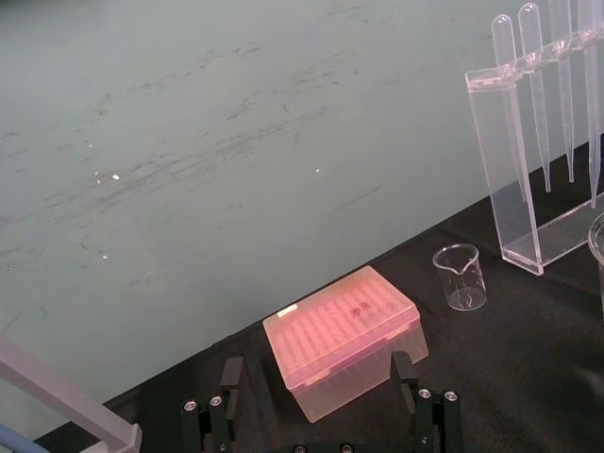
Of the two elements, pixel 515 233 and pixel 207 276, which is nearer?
pixel 515 233

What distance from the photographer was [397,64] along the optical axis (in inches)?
25.65

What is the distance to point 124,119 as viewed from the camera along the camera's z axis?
54.9 cm

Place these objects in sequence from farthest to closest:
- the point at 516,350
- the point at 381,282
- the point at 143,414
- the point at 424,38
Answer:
the point at 424,38, the point at 143,414, the point at 381,282, the point at 516,350

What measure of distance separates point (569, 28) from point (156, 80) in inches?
19.75

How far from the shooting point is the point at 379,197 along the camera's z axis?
2.351ft

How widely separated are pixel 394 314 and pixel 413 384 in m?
0.138

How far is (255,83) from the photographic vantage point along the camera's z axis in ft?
1.938

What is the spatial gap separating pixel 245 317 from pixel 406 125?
1.534 ft

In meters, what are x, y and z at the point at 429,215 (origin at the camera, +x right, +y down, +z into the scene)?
(0.255, -0.023, 0.765)

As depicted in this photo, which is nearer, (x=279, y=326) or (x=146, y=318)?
(x=279, y=326)

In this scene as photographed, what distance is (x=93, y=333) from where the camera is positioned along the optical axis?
0.633m

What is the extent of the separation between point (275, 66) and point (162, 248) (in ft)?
1.142

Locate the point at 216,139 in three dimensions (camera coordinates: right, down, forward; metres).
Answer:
(-0.141, -0.140, 0.597)

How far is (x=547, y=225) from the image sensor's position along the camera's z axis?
0.328 m

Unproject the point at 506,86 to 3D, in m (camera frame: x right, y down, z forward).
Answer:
(0.149, -0.104, 0.274)

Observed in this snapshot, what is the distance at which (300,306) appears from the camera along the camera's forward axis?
35.9cm

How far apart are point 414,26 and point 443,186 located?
0.990ft

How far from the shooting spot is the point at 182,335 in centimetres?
68.1

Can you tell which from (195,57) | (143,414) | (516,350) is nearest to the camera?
(516,350)

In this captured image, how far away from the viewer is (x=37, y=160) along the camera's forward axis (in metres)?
0.531

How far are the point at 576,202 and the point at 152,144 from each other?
1.827ft

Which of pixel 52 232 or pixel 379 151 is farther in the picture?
pixel 379 151
